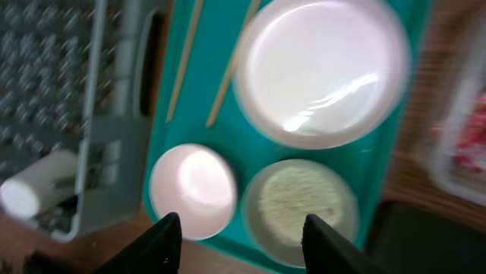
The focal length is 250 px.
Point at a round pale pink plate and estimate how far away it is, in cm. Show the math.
Pixel: (193, 185)
Edges: (157, 161), (230, 219)
Apparent size = sqrt((230 - 157)^2 + (219 - 161)^2) = 93 px
True size: about 12.1 cm
Distance from the camera = focal length * true size / apparent size = 250 * 12.1 / 93 = 32.5 cm
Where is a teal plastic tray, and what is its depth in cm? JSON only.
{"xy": [248, 151], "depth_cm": 33.0}
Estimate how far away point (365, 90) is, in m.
0.274
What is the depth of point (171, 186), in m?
0.337
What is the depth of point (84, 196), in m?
0.302
